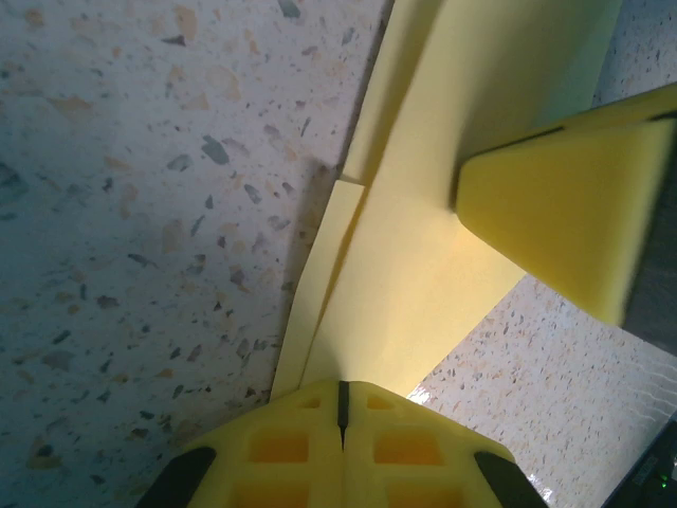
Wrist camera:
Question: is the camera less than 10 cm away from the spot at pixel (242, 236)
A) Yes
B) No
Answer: A) Yes

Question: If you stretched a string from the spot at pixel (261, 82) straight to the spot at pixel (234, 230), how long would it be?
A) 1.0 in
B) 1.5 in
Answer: A) 1.0 in

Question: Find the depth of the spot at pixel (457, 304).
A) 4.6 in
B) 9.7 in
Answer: A) 4.6 in

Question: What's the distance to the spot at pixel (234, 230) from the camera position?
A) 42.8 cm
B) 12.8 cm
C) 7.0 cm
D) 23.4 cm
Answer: C) 7.0 cm

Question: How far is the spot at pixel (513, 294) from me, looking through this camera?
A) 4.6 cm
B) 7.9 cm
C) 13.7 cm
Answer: C) 13.7 cm

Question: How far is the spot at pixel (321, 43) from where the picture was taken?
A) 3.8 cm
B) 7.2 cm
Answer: B) 7.2 cm

